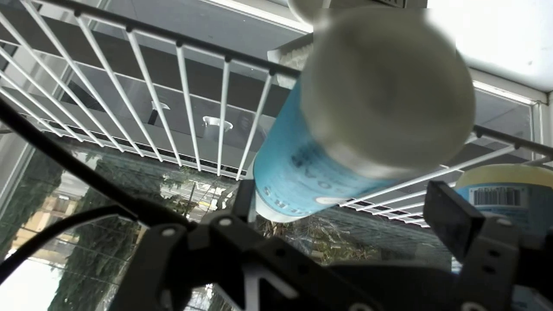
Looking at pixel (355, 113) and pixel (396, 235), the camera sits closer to pixel (355, 113).
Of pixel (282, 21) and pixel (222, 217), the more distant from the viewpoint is pixel (282, 21).
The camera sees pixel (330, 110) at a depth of 0.102 meters.
